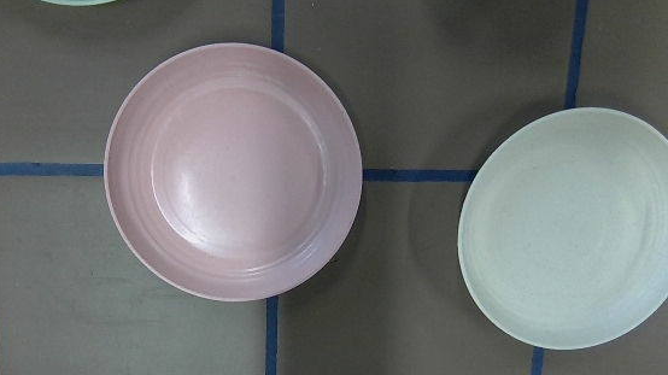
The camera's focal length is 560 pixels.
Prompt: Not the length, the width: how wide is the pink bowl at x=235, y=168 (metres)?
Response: 0.202 metres

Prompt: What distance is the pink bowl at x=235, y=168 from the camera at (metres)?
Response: Its depth is about 0.458 metres.

